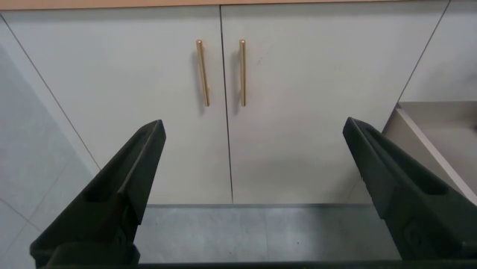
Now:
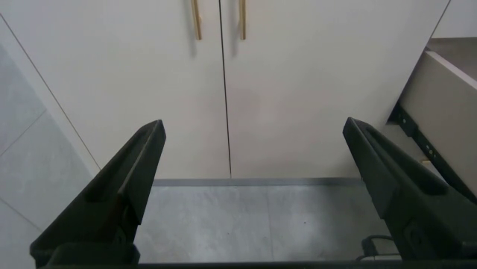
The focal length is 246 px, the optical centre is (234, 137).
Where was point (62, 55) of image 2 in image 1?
[92, 113]
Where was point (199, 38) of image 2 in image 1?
[207, 104]
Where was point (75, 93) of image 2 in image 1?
[101, 139]
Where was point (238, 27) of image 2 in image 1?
[240, 93]
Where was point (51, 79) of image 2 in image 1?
[81, 130]
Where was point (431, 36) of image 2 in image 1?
[401, 100]
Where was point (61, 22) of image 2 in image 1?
[94, 90]
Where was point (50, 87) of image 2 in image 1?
[80, 135]
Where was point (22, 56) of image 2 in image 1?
[59, 113]
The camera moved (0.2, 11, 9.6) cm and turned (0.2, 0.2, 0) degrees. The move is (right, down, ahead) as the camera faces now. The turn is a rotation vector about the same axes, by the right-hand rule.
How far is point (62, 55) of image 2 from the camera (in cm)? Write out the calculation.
Same point in image 1: (92, 113)
Lens distortion: small
Corrected for the turn = (92, 113) rotated by (-0.2, -0.2, 0) degrees = (91, 114)
Disparity in y = 114 - 55 = 59 px
Pixels from centre = 114 - 137 = -23 px
Depth = (focal length × move down - pixels from centre × move ahead) / disparity = (246 × 11 - (-23) × 9.6) / 59 = (2706 - (-220.8)) / 59 = 2926.8 / 59 = 49.6 cm
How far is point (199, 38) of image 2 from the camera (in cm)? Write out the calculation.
Same point in image 1: (207, 104)
Lens distortion: small
Corrected for the turn = (207, 104) rotated by (-0.2, -0.2, 0) degrees = (206, 105)
Disparity in y = 105 - 38 = 67 px
Pixels from centre = 105 - 137 = -32 px
Depth = (focal length × move down - pixels from centre × move ahead) / disparity = (246 × 11 - (-32) × 9.6) / 67 = (2706 - (-307.2)) / 67 = 3013.2 / 67 = 45.0 cm
